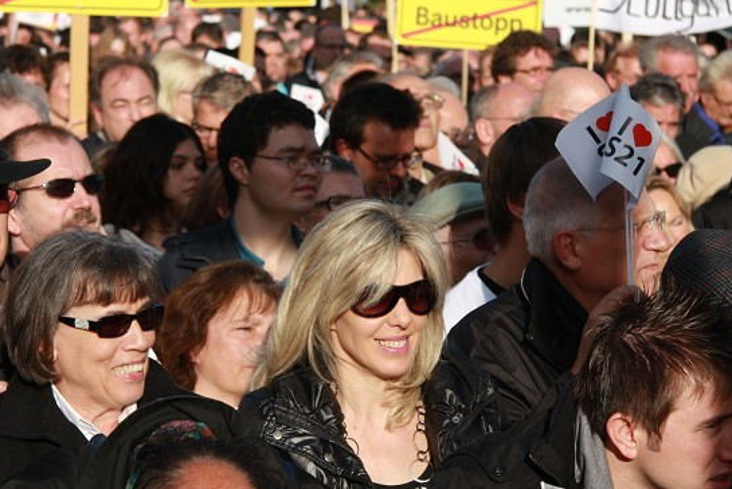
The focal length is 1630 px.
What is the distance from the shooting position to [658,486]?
122 inches

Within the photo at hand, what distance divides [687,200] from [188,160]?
8.07 ft

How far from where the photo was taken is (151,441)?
9.38ft

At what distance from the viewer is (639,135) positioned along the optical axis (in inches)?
168

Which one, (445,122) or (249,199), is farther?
(445,122)

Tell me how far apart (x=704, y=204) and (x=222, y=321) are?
11.3ft

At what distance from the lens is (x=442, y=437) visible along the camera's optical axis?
12.3ft

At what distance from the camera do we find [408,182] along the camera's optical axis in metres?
7.64

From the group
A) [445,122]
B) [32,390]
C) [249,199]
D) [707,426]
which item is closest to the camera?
[707,426]

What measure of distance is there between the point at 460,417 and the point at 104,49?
29.4 ft

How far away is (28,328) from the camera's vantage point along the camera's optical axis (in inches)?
159

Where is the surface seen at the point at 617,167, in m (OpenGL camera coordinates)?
(0.65, 0.20, -4.21)

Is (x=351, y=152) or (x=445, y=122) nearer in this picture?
(x=351, y=152)

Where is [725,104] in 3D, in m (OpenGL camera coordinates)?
(2.34, 0.91, -10.60)

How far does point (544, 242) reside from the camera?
14.4 ft

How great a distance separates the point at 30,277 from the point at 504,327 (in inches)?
47.9

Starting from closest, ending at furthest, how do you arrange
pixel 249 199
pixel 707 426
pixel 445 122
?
pixel 707 426 < pixel 249 199 < pixel 445 122

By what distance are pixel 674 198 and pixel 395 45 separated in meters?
4.48

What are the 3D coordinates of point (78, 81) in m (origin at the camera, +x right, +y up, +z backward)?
(-1.47, 0.83, -8.27)

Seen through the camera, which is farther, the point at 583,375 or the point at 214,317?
the point at 214,317

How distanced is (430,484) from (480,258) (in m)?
2.44

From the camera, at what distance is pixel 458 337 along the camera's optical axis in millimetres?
4327

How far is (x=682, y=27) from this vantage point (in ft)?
42.6
